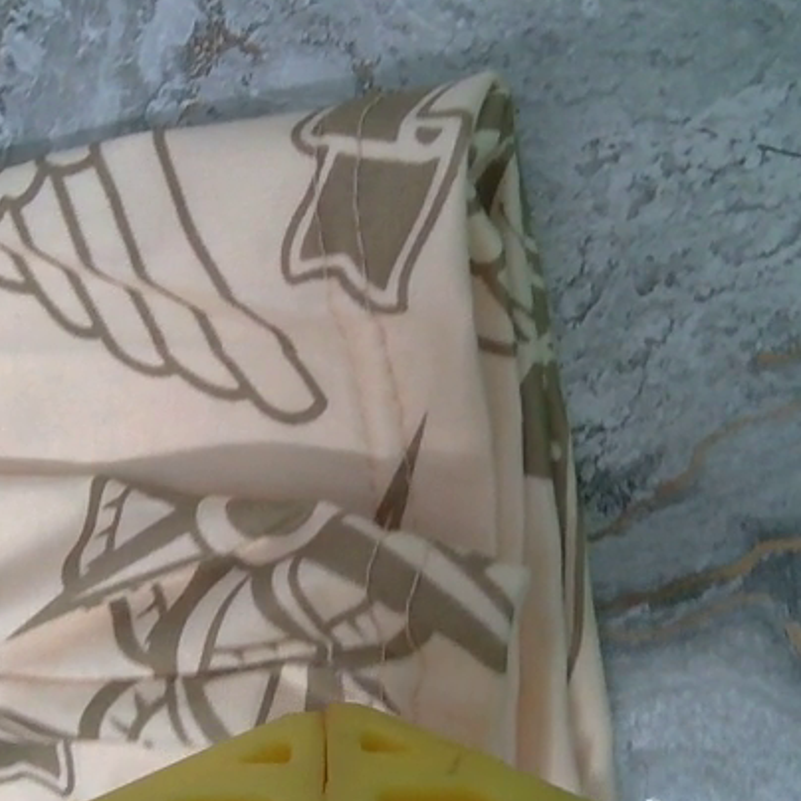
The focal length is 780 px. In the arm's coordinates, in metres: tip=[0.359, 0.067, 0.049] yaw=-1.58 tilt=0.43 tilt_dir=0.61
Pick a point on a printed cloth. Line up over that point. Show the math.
Printed cloth: at (112, 455)
Spot straight below the gripper: (350, 701)
Gap right in the picture ≈ -0.039 m
Gap up in the picture ≈ 0.034 m
Picture right, in the arm's axes = (cos(yaw), sin(yaw)) = (cos(-1.58), sin(-1.58)) = (-0.009, -1.000)
Picture up, in the arm's axes = (-sin(yaw), cos(yaw)) = (1.000, -0.009)
Move = gap right · picture right + gap up · picture up = -0.039 · (-0.009, -1.000) + 0.034 · (1.000, -0.009) = (0.034, 0.039) m
Goal = tip + move = (0.359, 0.067) + (0.034, 0.039) = (0.393, 0.106) m
Length of the move = √(0.034² + 0.039²) = 0.052 m
Lined up before the move (within 0.02 m)? 0.052 ≥ 0.02, so no
